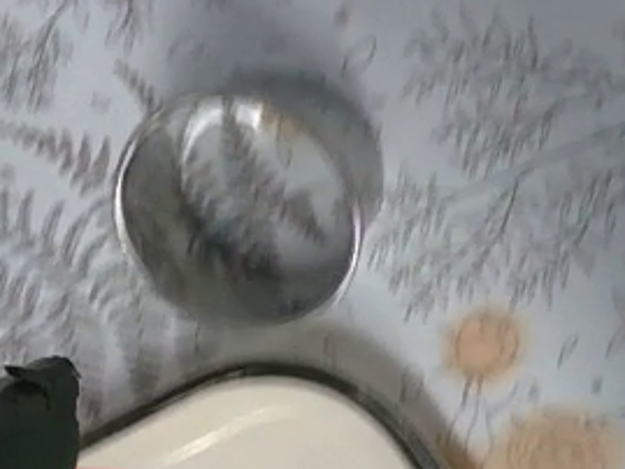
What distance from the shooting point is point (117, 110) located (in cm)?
27.1

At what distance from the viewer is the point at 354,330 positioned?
0.275 metres

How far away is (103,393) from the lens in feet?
1.004

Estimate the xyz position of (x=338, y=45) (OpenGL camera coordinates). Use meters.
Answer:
(0.007, 0.046, -0.248)

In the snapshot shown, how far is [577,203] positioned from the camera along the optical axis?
0.246m

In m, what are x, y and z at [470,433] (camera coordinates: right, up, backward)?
(0.044, -0.055, -0.277)

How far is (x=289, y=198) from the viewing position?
26.6 cm

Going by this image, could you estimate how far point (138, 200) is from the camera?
0.267 meters

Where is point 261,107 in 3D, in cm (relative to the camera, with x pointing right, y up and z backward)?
(-1.2, 3.1, -25.3)

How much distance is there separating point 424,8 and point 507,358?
0.094 metres

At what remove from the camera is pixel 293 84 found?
0.255 metres

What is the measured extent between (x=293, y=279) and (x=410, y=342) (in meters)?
0.036

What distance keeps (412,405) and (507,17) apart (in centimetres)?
11.0

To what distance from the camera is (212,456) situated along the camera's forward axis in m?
0.299

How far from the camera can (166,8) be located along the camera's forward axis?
25.7cm
